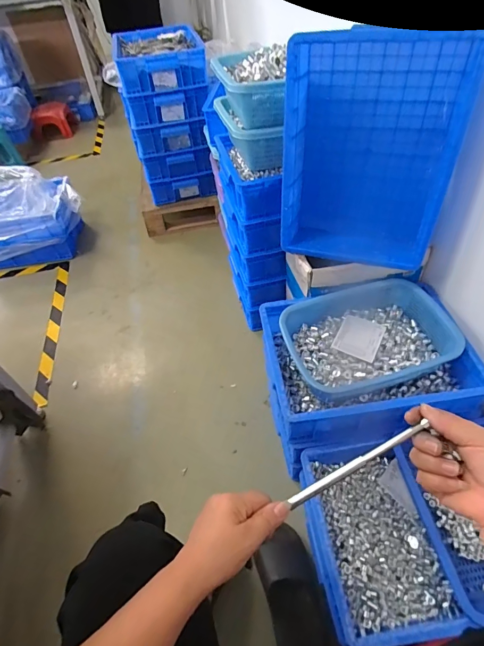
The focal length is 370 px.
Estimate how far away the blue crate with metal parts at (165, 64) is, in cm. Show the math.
Endpoints: (115, 66), (205, 53)
Real size: about 33.8 cm
Size in pixels = sqrt((205 - 115)^2 + (66 - 53)^2) = 91 px
Depth = focal length * real size / size in pixels = 370 * 33.8 / 91 = 137.4 cm
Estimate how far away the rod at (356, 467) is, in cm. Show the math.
Endpoints: (289, 504), (428, 421)
Real size: about 17.2 cm
Size in pixels = sqrt((428 - 289)^2 + (504 - 421)^2) = 162 px
Depth = focal length * real size / size in pixels = 370 * 17.2 / 162 = 39.3 cm
